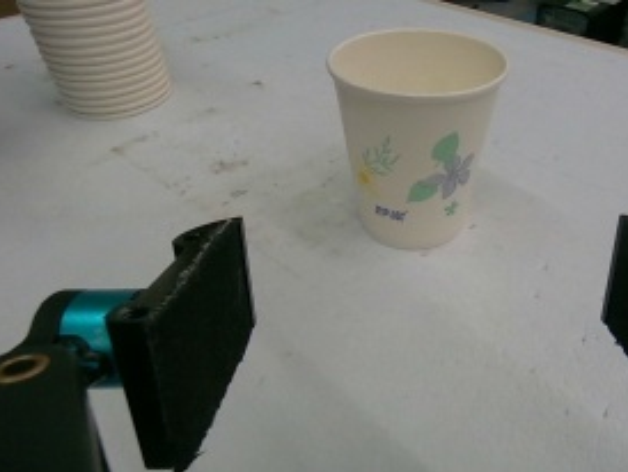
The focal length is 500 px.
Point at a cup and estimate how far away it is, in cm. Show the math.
Location: (418, 76)
Edges: (417, 30), (417, 248)
Size in the image = 248 - 30 = 218 px
True size ≈ 9.9 cm
Distance = focal length · true size / size in the image = 500 · 9.9 / 218 = 22.7 cm
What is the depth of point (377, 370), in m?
0.189
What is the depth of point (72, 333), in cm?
8.0
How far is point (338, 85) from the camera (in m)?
0.195
